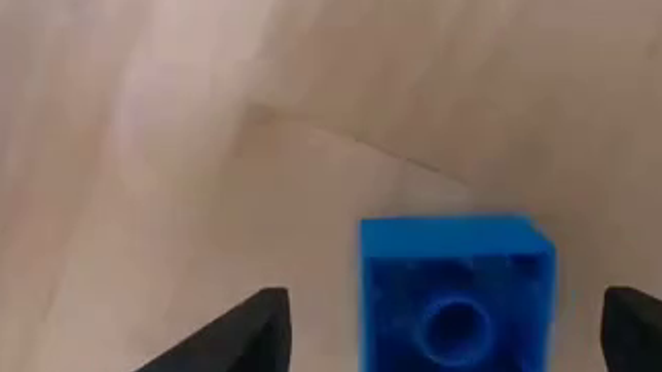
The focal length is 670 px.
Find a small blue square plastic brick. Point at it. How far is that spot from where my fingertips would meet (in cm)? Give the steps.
Where the fingertips would meet: pixel (441, 322), depth ~ 11.0 cm
Small blue square plastic brick: pixel (459, 272), depth ~ 11.6 cm
Ahead = object depth - fingertip depth = 11.6 - 11.0 = 0.6 cm
Right of the fingertips ~ 0.4 cm
Down from the fingertips ~ -0.8 cm
Distance = sqrt(ahead**2 + right**2 + down**2) = sqrt(0.6**2 + 0.4**2 + (-0.8)**2) = 1.1 cm
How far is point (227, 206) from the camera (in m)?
0.130
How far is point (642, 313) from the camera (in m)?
0.091
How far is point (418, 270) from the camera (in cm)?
11.4
